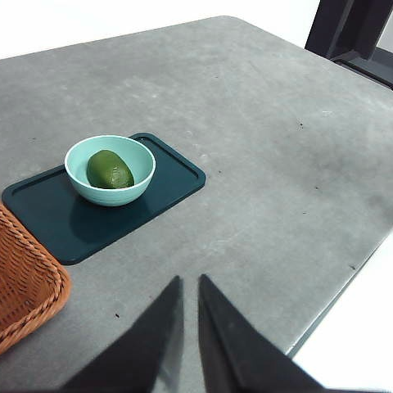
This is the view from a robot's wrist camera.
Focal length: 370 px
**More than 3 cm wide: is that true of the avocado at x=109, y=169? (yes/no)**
yes

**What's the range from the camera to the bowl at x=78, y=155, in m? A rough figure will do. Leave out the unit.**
0.53

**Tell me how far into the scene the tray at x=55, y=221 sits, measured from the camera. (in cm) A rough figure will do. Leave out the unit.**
50

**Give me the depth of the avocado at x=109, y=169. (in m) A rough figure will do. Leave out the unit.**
0.52

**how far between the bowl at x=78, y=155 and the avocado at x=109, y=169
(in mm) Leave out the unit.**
56

